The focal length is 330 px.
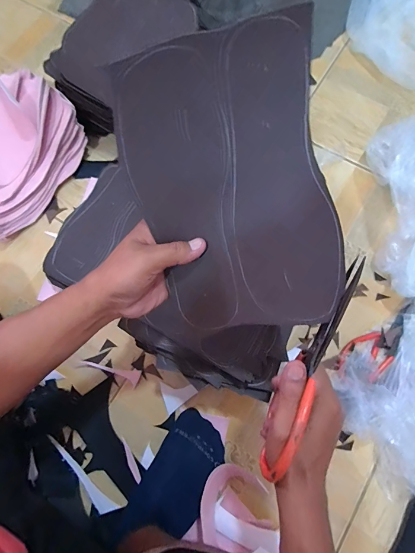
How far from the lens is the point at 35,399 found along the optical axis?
0.529 meters

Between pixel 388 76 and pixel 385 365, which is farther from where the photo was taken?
pixel 388 76

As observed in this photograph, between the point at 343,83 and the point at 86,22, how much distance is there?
1.700ft

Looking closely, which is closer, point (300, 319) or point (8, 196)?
point (300, 319)

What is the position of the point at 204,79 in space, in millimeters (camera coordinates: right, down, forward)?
(-2, -161, 267)

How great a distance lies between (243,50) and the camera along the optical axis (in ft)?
0.841

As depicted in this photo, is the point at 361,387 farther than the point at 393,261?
No

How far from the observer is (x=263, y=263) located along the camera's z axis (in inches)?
12.38

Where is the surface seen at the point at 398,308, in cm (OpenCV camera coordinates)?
(32.4, 5.4, 55.4)

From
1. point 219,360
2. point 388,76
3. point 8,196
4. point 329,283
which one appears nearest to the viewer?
point 329,283

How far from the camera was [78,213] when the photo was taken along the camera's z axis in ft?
1.969

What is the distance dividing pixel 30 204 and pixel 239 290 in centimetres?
47.5

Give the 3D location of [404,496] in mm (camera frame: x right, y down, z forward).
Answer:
(290, 325, 484)

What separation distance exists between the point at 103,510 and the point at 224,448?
0.658 ft

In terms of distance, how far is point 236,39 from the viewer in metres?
0.252

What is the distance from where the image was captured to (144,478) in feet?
1.563

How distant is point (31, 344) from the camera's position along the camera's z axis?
0.956ft

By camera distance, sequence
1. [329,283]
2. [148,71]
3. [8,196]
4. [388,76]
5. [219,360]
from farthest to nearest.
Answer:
[388,76], [8,196], [219,360], [329,283], [148,71]

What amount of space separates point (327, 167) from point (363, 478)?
20.78 inches

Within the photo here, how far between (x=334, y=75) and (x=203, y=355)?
65.1 centimetres

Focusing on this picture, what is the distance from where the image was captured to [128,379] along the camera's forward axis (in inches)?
21.44

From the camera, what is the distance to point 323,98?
668 mm

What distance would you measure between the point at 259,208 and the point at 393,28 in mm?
681
